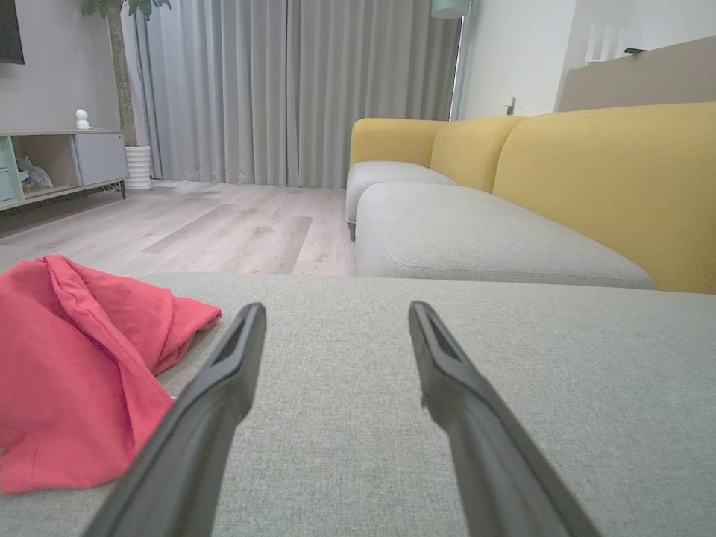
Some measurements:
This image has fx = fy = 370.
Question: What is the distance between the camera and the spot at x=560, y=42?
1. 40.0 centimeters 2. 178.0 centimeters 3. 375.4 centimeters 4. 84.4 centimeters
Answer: 2

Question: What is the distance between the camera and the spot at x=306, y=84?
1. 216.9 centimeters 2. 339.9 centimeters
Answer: 2

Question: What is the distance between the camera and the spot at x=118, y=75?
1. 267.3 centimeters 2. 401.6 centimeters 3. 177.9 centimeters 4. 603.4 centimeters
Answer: 1

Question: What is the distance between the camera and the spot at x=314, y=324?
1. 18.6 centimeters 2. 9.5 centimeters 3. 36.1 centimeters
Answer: 3

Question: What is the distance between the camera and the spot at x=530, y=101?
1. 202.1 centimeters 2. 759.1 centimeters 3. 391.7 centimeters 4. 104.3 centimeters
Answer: 1

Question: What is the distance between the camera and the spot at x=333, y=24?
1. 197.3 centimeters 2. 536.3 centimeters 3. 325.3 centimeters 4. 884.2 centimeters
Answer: 3

